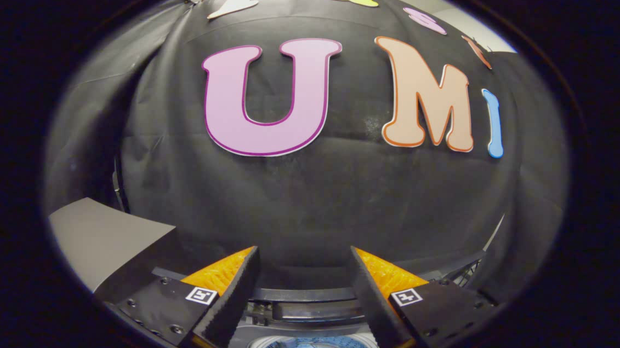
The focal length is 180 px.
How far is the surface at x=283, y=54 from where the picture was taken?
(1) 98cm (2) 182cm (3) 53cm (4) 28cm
4
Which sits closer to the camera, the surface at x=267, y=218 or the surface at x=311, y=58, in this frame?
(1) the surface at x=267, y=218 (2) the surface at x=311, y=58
2
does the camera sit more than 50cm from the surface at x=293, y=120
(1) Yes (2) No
2
